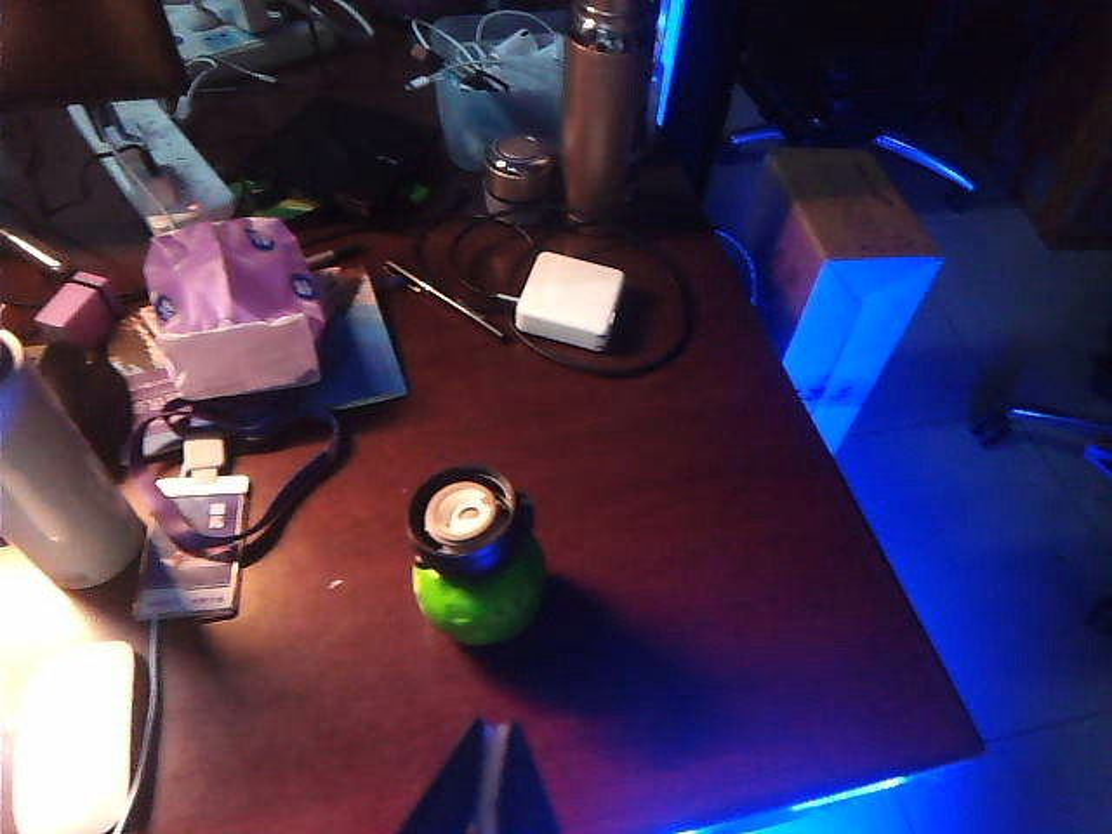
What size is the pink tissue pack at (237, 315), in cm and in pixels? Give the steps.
Physical size ~ 13.7 cm
Endpoints: (224, 221), (248, 391)
Size in pixels = sqrt((248 - 224)**2 + (391 - 221)**2) = 172 px
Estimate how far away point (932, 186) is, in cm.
215.1
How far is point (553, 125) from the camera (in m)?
0.798
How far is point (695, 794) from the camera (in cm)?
46.2
